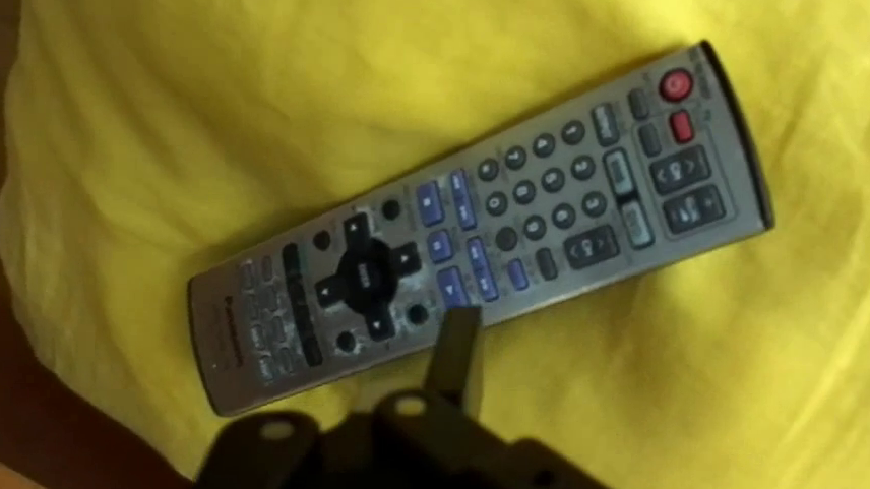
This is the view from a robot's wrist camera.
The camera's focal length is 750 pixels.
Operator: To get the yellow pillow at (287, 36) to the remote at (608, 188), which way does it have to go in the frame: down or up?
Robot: Down.
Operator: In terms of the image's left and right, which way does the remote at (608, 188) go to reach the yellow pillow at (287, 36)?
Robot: Left.
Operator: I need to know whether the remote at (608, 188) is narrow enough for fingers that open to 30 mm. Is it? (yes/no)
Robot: No.
